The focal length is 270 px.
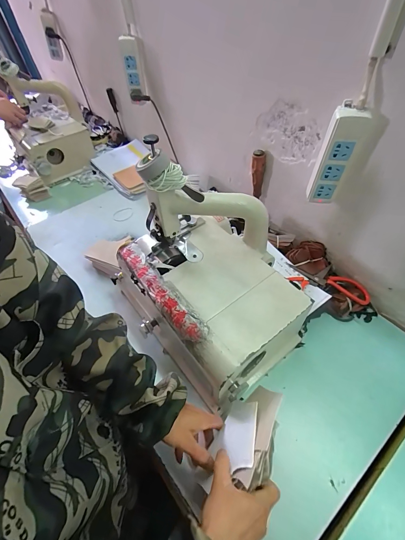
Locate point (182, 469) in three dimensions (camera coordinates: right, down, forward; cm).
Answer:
(-3.2, 32.6, 44.2)

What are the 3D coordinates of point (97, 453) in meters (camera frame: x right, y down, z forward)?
(-0.136, 0.238, 0.351)

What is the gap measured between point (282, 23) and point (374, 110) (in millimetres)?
192

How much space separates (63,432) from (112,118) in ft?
4.59

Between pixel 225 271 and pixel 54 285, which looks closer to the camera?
pixel 54 285

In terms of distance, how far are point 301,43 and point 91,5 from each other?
855 mm

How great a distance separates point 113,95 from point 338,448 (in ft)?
4.24

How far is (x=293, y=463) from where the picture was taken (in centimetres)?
44.8

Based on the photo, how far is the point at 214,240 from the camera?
585 millimetres

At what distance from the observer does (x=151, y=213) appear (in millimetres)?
489

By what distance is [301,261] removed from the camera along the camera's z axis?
2.074 ft

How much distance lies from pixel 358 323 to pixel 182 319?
0.41m

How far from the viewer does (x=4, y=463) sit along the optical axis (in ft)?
0.69

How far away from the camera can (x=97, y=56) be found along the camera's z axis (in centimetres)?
100.6

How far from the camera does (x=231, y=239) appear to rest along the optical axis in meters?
0.58

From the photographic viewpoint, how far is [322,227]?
63.0 centimetres

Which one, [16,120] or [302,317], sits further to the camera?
[16,120]

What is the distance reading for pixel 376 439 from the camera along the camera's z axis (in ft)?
1.51

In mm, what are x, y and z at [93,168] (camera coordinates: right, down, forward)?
(-413, -386, 1028)

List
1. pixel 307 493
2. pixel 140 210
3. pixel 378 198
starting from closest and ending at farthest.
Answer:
pixel 307 493, pixel 378 198, pixel 140 210

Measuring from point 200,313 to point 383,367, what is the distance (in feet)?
1.26

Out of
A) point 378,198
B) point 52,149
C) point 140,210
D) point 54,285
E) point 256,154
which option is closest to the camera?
point 54,285

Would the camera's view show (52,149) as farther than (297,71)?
Yes
